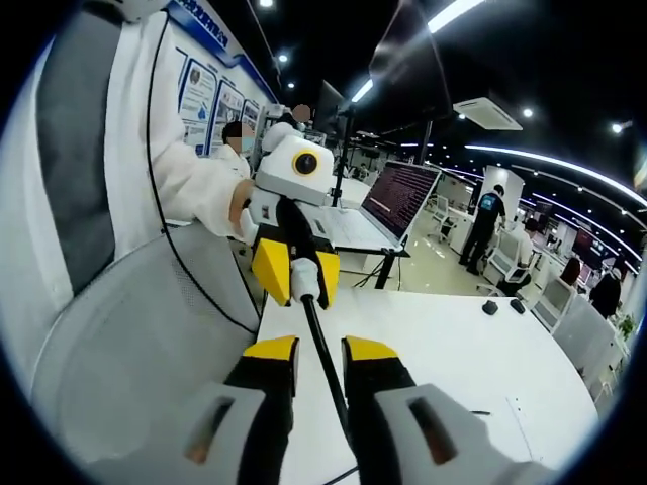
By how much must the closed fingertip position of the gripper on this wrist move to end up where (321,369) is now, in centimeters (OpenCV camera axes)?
(-0.7, 17.0, 21.6)

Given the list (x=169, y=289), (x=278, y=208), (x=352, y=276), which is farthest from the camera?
(x=352, y=276)

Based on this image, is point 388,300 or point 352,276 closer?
point 388,300

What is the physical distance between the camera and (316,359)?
362mm

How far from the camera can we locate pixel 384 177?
0.754 m

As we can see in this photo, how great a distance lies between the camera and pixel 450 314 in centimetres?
56.1

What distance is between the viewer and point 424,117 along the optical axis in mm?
407

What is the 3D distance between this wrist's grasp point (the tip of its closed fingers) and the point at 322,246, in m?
0.077

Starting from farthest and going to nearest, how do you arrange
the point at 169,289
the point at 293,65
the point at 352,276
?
the point at 293,65
the point at 352,276
the point at 169,289

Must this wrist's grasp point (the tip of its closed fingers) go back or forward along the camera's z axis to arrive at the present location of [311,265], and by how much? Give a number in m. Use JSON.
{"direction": "forward", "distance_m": 0.024}

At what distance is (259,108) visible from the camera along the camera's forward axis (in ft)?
10.655

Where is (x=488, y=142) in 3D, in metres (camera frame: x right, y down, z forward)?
(3.772, -2.289, 3.360)

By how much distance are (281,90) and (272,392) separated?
509.8 cm

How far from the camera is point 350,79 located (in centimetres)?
306.9

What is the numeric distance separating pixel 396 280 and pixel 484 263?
1998 mm

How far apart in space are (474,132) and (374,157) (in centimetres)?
251.1

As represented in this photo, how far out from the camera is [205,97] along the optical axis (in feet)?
5.360

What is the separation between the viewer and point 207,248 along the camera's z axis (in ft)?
1.006

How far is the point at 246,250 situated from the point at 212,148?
1.421 metres

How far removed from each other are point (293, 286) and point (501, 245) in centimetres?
298.3

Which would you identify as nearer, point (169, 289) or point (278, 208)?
point (278, 208)

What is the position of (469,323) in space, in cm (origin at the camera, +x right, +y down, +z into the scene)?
(46.4, 25.7, 52.5)

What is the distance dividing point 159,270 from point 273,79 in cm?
438.5

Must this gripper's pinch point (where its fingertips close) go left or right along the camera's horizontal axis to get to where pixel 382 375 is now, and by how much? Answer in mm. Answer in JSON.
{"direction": "right", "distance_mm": 19}

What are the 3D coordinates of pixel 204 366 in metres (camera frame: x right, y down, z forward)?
(-0.172, 0.178, 0.235)

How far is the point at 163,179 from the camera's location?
23.6 centimetres

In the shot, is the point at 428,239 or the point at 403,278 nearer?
the point at 403,278
